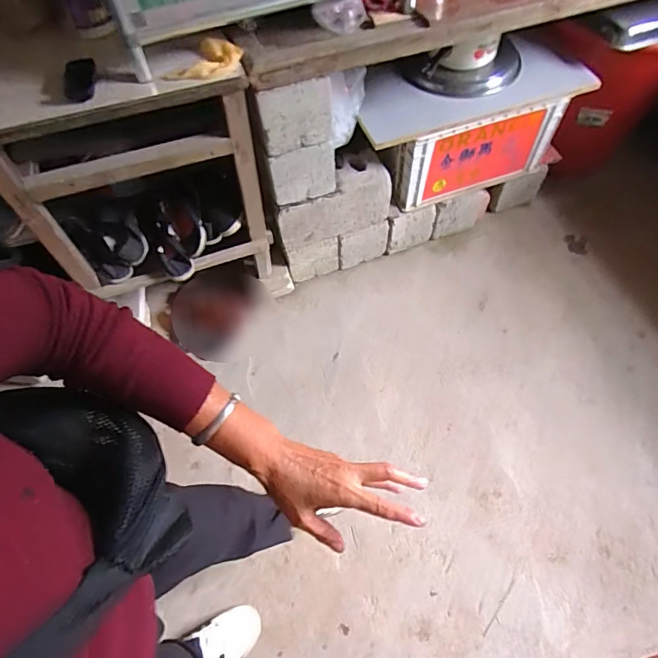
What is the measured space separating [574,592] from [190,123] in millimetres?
1325

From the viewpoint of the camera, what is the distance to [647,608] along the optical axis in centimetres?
103.3

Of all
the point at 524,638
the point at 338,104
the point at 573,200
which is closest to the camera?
the point at 524,638

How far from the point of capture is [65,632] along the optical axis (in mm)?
242

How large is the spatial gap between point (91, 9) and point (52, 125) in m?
0.280

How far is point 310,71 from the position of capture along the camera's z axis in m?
0.956

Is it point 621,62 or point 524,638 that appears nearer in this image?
point 524,638

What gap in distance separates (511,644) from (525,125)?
51.28 inches

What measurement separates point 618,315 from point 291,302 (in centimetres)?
97.9

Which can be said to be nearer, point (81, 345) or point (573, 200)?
point (81, 345)

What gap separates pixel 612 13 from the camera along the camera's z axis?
1252mm

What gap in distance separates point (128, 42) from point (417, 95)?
73.7 centimetres

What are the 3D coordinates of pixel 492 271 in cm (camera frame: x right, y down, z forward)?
(52.7, -18.4, 151.4)

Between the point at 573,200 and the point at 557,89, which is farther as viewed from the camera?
the point at 573,200

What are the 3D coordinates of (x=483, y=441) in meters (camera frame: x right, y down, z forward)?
(0.412, 0.299, 1.245)

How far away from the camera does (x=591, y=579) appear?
1064 mm

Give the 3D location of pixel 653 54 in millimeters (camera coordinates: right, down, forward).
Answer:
(887, -749, 1301)

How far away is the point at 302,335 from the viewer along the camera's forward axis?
55.81 inches

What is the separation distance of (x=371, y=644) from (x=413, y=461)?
1.371ft

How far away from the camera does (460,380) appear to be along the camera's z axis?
1.327 meters

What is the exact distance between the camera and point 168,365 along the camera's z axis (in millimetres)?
390

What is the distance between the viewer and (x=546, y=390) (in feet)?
4.277

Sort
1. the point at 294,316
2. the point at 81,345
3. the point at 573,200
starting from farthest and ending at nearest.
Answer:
the point at 573,200
the point at 294,316
the point at 81,345
